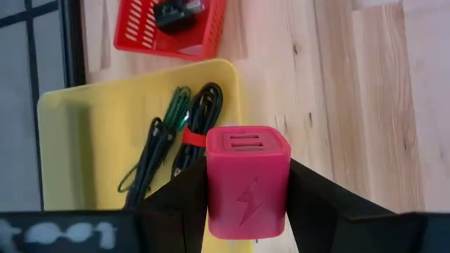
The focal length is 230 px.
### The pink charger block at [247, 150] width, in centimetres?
approx. 3.0cm

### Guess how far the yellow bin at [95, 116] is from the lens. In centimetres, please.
approx. 33.0cm

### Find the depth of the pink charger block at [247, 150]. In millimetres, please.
approx. 85mm

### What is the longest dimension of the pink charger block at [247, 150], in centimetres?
approx. 4.7cm

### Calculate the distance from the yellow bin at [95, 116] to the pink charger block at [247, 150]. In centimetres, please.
approx. 31.6cm

